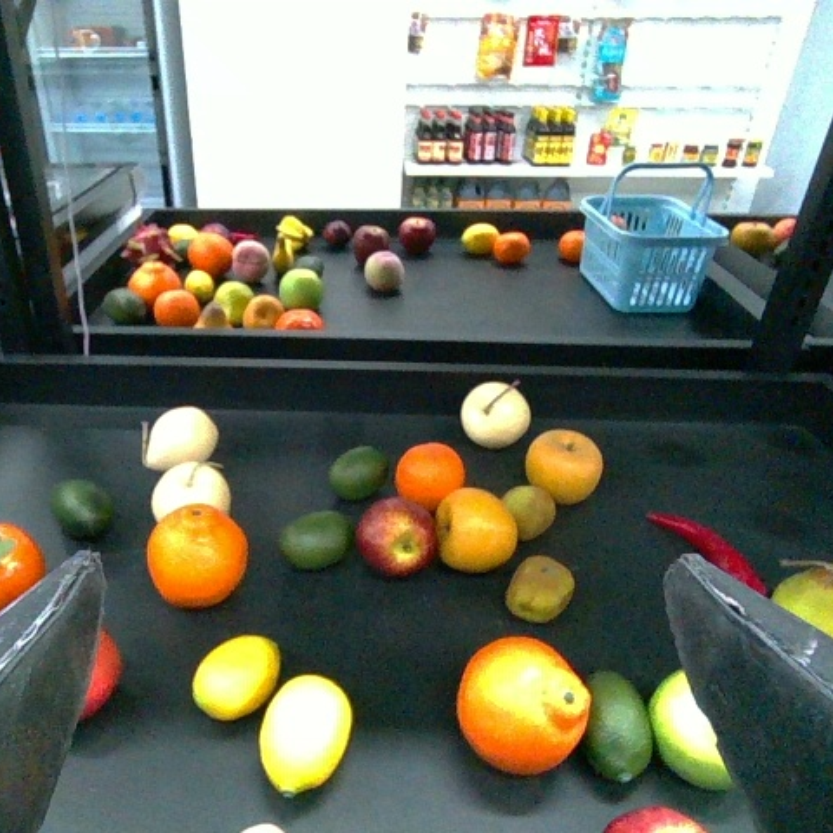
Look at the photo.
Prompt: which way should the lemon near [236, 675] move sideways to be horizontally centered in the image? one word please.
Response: Right.

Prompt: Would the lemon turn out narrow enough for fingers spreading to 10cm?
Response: Yes.

